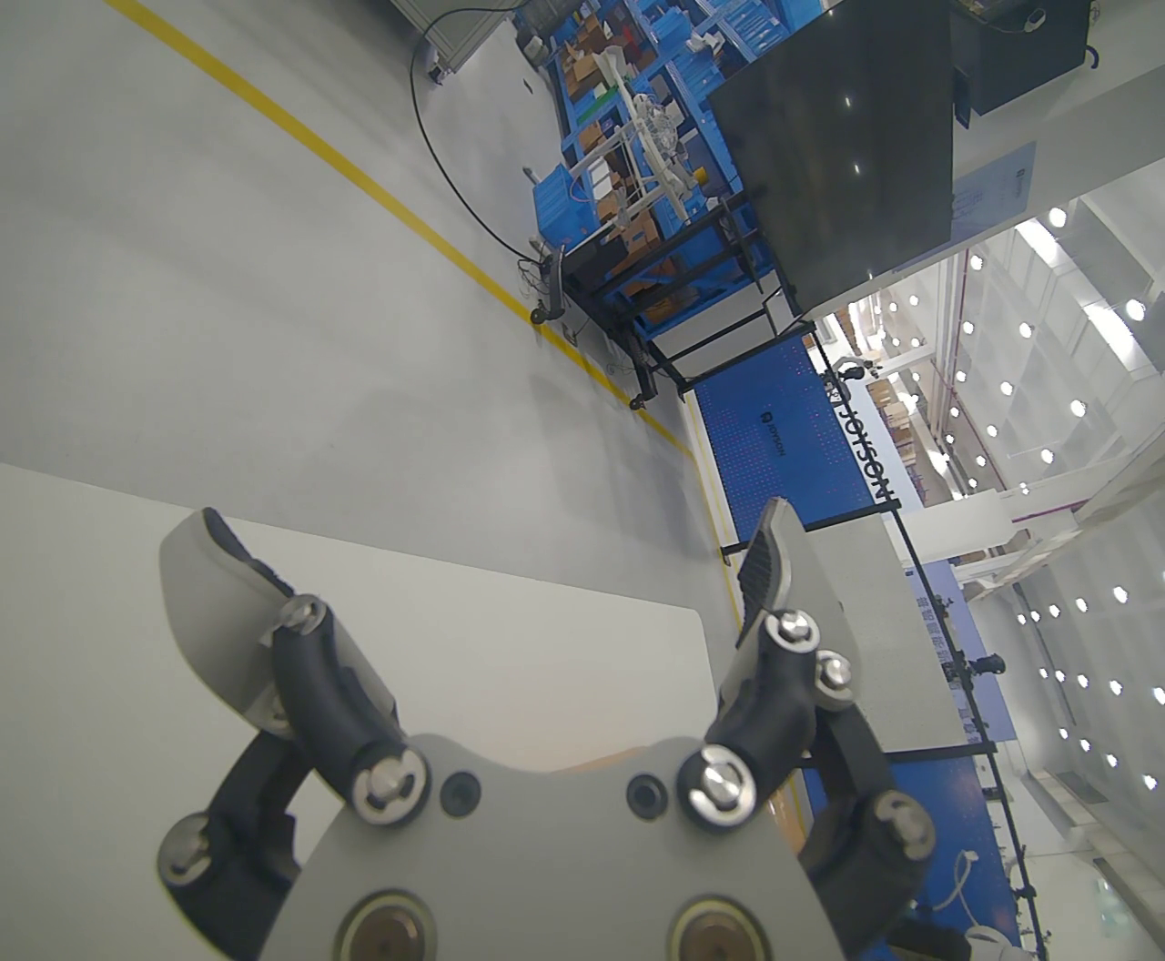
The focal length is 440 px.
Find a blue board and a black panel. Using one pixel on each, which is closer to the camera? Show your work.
Blue board: at (784, 439), depth ~ 318.7 cm
Black panel: at (838, 136), depth ~ 163.1 cm
Compare the depths: 163.1 < 318.7
Answer: black panel
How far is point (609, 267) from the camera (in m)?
2.346
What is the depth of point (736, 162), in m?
1.740
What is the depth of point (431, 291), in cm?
154.0
